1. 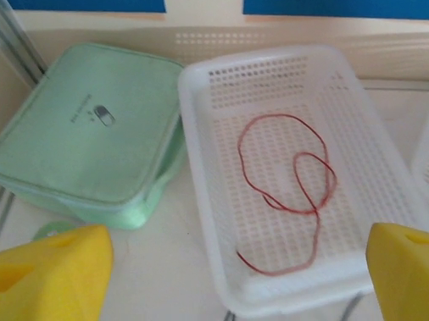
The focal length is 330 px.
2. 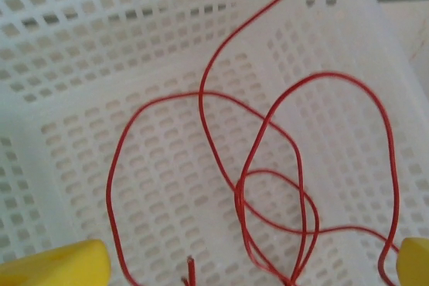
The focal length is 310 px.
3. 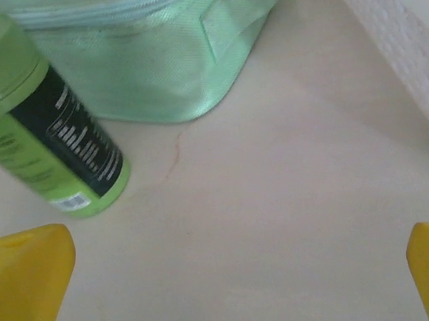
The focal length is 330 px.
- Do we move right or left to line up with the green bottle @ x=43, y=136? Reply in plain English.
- The side of the gripper that the green bottle @ x=43, y=136 is on is the left.
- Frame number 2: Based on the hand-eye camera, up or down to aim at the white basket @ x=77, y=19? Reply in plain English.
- Judging by the wrist camera, the tool tip reaches alignment with the white basket @ x=77, y=19 by moving up.
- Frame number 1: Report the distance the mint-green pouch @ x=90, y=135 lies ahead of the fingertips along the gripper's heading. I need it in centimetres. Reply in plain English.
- The along-axis distance from the fingertips to the mint-green pouch @ x=90, y=135 works out to 33.1cm.
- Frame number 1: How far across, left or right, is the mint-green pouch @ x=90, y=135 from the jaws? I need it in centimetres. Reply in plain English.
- Compared with the fingertips, the mint-green pouch @ x=90, y=135 sits off to the side by 20.1cm left.
